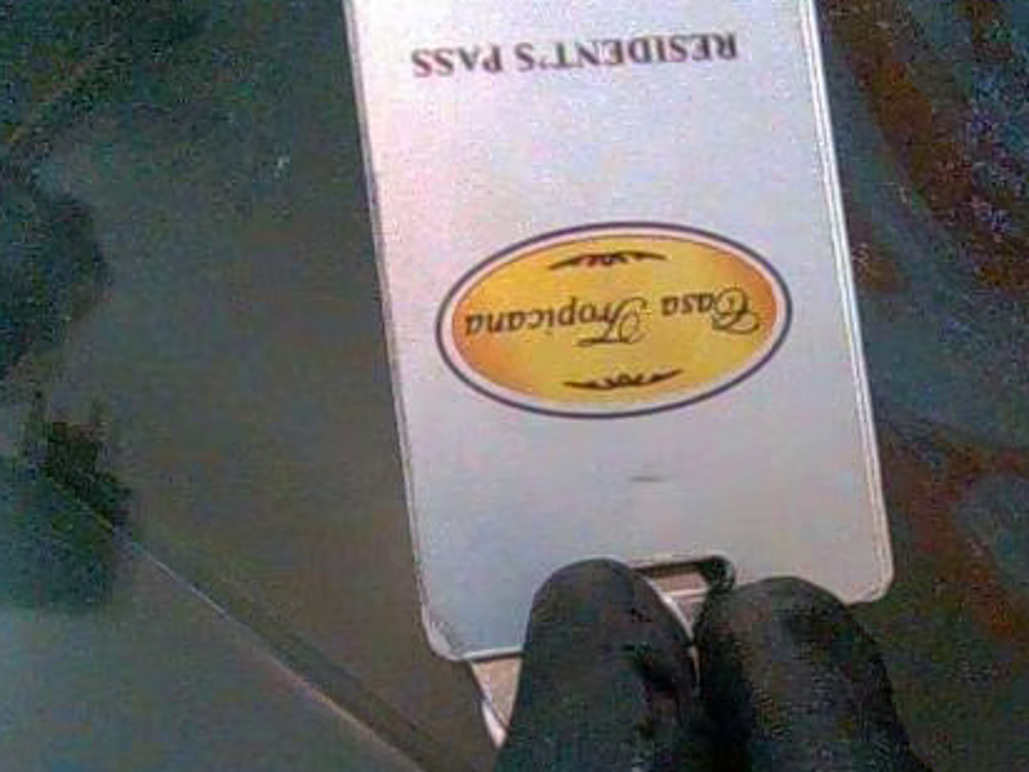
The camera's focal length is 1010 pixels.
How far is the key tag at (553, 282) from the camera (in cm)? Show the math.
Actual size: about 5.3 cm
Endpoints: (385, 305), (845, 244)
Size in the image = sqrt((845 - 385)^2 + (305 - 244)^2) = 464 px
Depth = focal length * actual size / size in the image = 1010 * 5.3 / 464 = 11.5 cm
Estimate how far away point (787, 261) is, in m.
0.115
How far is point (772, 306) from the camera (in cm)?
11.4
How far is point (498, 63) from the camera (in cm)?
11.3
